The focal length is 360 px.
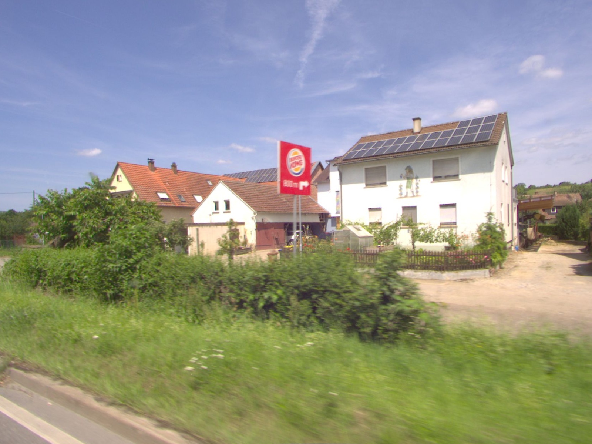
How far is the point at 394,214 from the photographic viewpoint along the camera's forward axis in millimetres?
24680

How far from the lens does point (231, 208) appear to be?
33978mm

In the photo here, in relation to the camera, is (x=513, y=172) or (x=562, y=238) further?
(x=562, y=238)

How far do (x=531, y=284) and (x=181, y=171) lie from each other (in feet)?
141

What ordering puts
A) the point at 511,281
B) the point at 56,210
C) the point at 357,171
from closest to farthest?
the point at 56,210 < the point at 511,281 < the point at 357,171

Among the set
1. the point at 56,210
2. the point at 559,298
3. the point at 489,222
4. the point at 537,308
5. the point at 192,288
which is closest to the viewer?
the point at 192,288

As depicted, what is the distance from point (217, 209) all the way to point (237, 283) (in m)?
28.8

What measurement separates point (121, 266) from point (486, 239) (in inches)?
609

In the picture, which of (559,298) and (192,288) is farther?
(559,298)

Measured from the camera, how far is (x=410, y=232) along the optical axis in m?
22.9

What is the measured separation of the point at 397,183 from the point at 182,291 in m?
19.5

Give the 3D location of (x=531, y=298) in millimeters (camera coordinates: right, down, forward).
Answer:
(7407, 2306, 10989)

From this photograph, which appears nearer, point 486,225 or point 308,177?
point 308,177

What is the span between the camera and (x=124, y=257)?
8660 mm

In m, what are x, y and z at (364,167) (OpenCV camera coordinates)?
(4.96, -3.79, 25.97)

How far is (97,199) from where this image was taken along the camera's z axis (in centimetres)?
1317

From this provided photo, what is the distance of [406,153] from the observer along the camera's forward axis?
78.4ft

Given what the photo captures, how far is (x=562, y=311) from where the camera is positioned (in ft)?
30.0

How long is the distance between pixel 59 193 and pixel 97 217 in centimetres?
175

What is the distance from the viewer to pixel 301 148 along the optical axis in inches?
304

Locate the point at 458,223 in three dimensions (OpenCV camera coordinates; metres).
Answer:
(10.14, 0.10, 22.16)

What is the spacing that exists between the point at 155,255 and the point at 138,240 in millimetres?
610

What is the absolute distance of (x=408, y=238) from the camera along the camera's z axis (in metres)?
24.1
